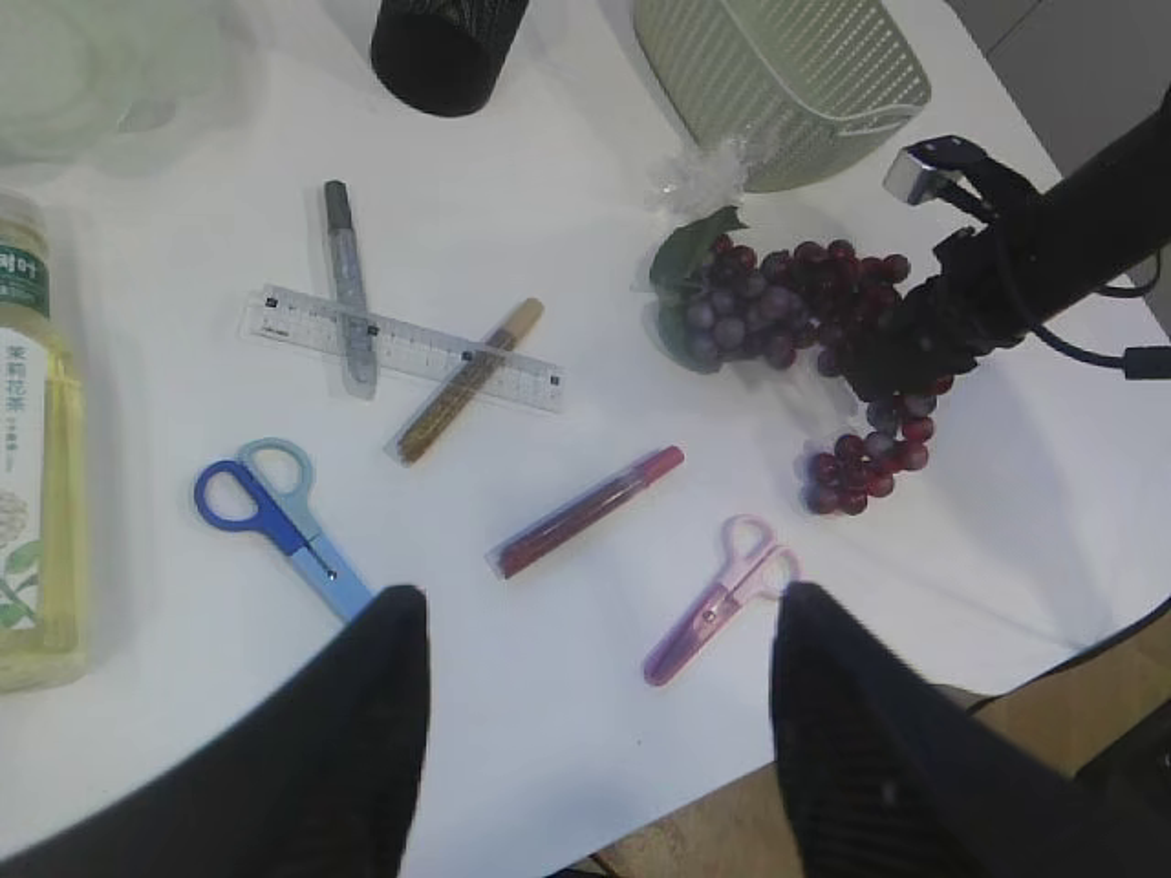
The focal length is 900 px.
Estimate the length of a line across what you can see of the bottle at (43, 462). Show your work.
Actual size ≈ 18.9 cm
Opposite edges: (43, 233), (43, 685)
Size in pixels = 685 − 233 = 452 px
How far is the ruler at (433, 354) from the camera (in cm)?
46.2
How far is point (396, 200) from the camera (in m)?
0.523
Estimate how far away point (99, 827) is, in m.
0.067
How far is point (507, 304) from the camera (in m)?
0.520
